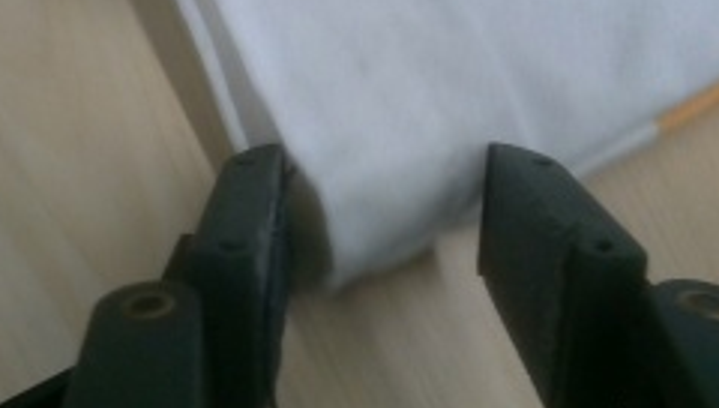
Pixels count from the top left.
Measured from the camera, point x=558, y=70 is 117 millimetres away.
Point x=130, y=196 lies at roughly 109 millimetres from the camera.
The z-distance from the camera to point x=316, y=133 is 98 millimetres.
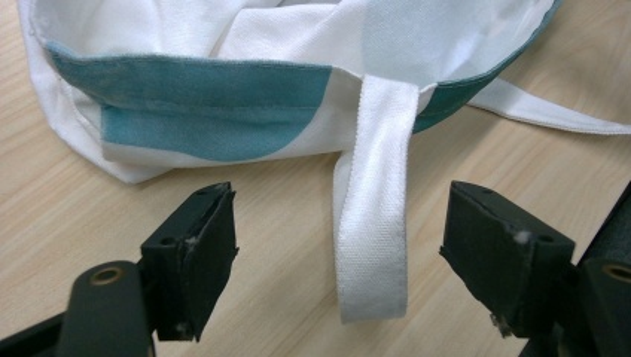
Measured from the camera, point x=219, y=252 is 85 millimetres away.
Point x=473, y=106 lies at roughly 203 millimetres from the camera.
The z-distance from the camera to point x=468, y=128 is 196 millimetres.
